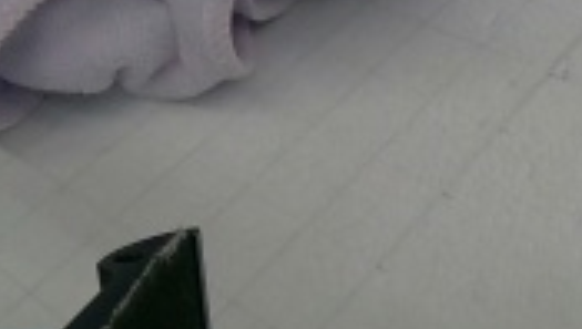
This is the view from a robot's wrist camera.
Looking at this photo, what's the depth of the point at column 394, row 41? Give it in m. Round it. 0.20
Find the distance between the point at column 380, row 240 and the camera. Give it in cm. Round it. 16
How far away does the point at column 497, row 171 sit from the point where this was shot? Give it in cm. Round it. 16
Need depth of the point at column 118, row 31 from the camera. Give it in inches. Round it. 8
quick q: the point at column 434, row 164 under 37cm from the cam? yes
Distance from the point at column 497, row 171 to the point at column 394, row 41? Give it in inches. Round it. 2
